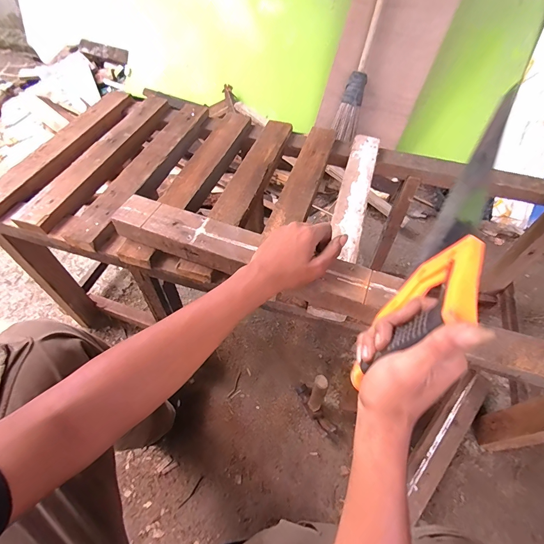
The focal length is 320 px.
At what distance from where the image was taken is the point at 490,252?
1.139 metres

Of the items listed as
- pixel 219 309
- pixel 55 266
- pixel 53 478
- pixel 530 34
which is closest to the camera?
pixel 53 478

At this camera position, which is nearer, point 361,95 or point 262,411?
point 262,411

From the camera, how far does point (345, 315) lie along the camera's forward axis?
0.457 meters

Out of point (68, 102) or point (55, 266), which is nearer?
point (55, 266)

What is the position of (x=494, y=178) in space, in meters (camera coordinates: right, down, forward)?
(0.456, -0.192, 0.665)

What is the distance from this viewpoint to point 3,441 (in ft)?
0.751

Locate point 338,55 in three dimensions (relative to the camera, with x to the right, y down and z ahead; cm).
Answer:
(23.8, -76.9, 115.3)

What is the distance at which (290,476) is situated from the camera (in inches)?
27.81

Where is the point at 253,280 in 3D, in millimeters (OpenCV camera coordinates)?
(-22, 11, 385)

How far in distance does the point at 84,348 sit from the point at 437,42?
4.396 ft

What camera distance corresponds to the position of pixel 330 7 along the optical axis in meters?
1.206

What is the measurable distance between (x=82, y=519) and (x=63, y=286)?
0.581 metres

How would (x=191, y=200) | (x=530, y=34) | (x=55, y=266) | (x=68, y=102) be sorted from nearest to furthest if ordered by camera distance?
(x=191, y=200) → (x=55, y=266) → (x=530, y=34) → (x=68, y=102)

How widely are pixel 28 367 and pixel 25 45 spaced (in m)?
2.452

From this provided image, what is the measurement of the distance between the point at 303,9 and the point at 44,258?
130.9cm

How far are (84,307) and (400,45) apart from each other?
128.3 cm

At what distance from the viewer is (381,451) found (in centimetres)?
25.6

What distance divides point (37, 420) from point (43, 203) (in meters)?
0.453

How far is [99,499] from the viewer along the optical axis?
0.379 metres

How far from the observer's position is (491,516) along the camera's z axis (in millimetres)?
661

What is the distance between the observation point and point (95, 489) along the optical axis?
380mm

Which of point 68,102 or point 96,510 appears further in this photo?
point 68,102
